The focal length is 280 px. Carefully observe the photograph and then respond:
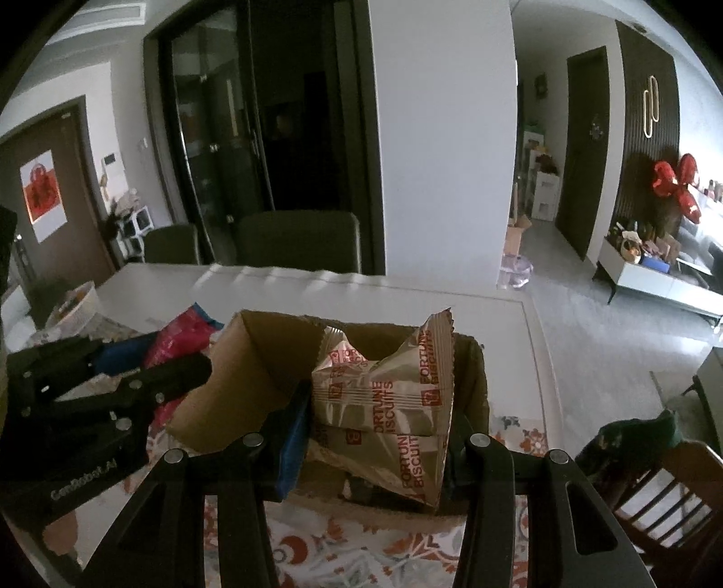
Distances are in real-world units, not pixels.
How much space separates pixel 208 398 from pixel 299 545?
0.584 feet

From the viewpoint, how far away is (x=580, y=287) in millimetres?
1686

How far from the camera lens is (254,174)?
1.40 m

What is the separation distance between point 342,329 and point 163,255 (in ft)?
2.98

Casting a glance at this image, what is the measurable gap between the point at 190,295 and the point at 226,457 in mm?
665

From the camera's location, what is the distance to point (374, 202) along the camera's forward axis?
1.23m

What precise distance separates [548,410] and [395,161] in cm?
111.3

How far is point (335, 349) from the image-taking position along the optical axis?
11.2 centimetres

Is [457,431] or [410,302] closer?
[457,431]

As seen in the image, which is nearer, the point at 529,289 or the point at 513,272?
the point at 513,272

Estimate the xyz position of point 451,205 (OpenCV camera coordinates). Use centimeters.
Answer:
(38.3, -47.7, 114.6)

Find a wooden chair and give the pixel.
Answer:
(669, 489)

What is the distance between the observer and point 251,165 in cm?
135.7

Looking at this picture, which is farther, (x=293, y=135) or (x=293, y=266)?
(x=293, y=135)

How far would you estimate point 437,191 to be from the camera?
44.11 inches

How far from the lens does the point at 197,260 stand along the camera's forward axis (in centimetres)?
73.5

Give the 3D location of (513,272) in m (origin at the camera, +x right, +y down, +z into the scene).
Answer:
(0.840, -0.220, 1.421)

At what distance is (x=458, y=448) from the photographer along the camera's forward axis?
0.242 ft
